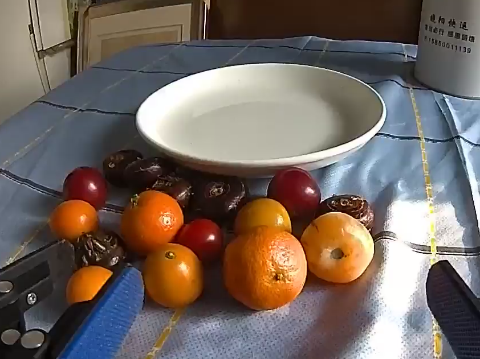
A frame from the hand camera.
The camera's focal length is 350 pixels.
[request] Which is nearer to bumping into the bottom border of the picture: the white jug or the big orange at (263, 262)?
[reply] the big orange
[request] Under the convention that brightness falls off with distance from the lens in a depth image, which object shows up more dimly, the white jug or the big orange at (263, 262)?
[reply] the white jug
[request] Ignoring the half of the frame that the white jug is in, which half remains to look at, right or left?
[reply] left
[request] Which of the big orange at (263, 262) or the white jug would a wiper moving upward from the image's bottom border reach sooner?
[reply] the big orange
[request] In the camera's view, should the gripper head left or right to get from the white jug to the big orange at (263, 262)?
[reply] left
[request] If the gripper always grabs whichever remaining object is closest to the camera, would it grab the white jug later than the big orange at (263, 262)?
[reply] yes
